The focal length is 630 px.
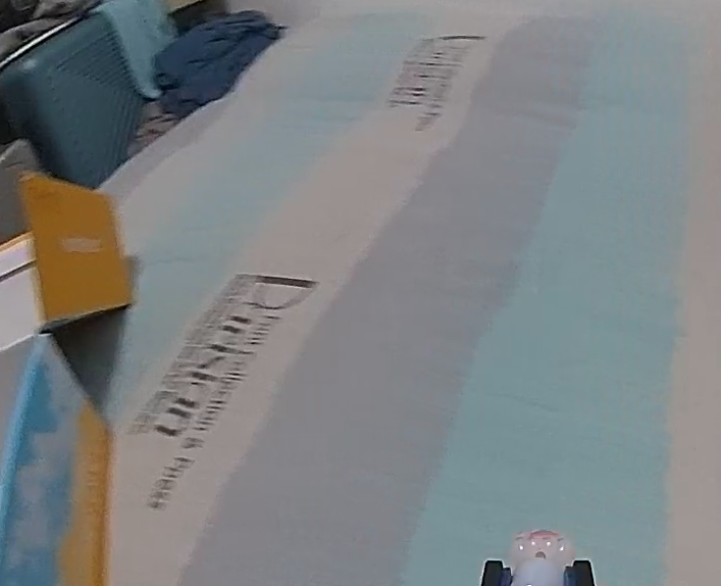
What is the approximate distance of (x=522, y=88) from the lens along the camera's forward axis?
827mm

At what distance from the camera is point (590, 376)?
16.71 inches

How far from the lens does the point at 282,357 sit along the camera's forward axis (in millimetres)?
524

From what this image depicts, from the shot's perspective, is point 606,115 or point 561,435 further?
point 606,115

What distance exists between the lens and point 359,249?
2.053 feet

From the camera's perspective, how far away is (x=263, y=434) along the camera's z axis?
0.460 meters

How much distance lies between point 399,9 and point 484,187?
2.053 ft

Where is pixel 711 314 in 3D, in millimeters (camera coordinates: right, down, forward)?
(274, 10, 443)

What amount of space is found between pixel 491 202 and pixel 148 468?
1.358 ft

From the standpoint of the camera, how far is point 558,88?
0.808m

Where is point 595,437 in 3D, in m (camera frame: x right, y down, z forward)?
(0.152, 0.093, 0.381)

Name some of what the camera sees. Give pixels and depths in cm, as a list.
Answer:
- teal suitcase (72, 96): 99.1 cm

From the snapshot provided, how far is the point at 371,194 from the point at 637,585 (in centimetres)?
51.5

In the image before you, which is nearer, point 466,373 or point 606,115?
point 466,373

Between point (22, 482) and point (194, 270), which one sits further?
point (194, 270)

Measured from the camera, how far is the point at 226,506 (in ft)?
1.356

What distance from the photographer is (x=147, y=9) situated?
109.4 cm

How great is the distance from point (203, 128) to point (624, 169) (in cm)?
69.4
